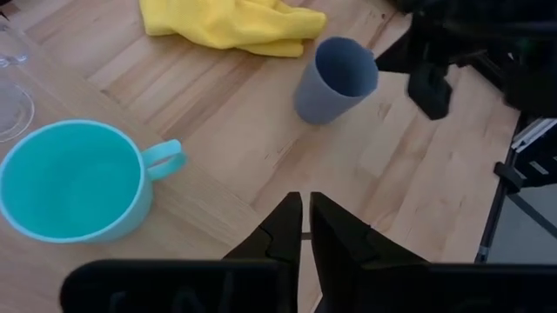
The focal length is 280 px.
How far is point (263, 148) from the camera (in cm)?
38.9
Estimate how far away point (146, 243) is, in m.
0.276
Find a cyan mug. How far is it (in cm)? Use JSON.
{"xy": [78, 174], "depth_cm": 25.7}
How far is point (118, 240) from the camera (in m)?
0.270
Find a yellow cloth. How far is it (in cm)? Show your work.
Location: (262, 26)
Endpoints: (145, 28), (322, 28)
Span in the image = 322 - 145 = 177 px
Physical span ~ 24.6 cm
Depth = focal length * physical span / span in the image = 280 * 24.6 / 177 = 38.9 cm
